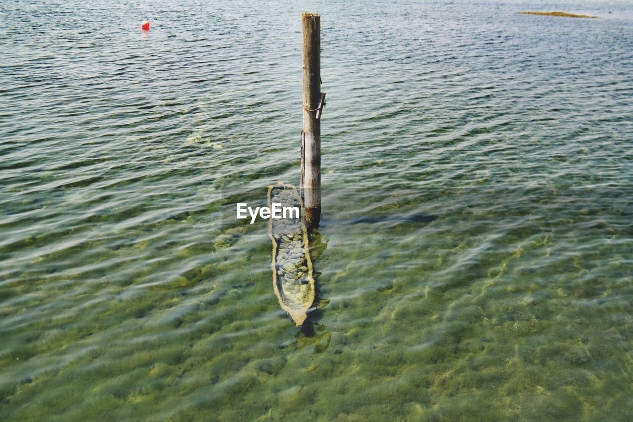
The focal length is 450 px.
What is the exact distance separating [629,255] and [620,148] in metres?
7.92

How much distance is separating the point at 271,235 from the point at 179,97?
13855mm

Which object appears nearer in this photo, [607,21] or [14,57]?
[14,57]

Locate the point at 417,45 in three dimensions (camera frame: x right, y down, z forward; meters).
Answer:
(8.26, -13.55, 36.81)

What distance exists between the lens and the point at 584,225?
38.4ft

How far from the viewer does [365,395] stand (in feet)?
23.2

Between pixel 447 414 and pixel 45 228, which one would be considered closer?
pixel 447 414

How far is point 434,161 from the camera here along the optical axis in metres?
15.5

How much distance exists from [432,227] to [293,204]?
12.5 ft

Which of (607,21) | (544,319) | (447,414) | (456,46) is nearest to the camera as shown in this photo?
(447,414)

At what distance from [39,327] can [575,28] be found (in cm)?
5329

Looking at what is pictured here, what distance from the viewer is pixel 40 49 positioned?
103ft

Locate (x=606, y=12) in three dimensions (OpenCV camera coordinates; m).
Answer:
(39.13, -26.82, 60.53)

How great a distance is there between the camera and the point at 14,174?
13711 millimetres

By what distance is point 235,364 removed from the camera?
7.52 m

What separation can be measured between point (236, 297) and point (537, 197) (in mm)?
9281

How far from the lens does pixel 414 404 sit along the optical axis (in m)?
6.91

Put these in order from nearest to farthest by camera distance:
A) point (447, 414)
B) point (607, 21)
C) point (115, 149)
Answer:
point (447, 414), point (115, 149), point (607, 21)

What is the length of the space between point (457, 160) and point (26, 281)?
1299 cm

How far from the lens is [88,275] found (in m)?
9.45

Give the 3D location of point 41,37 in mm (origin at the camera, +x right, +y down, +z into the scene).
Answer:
(-21470, -13503, 35000)

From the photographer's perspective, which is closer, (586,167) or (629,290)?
(629,290)

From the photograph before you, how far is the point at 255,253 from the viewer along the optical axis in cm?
1057
